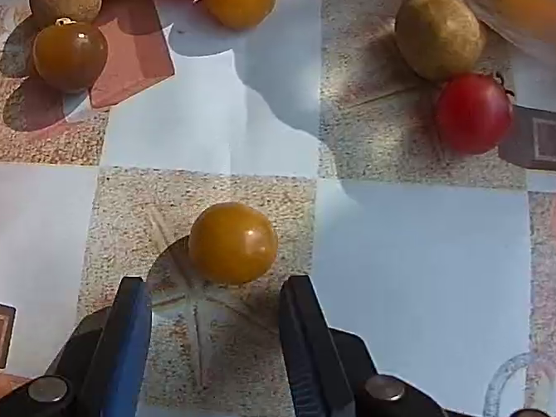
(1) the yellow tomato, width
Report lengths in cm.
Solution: ~2.2 centimetres.
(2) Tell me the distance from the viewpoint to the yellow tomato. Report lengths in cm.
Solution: ~12.0 centimetres.
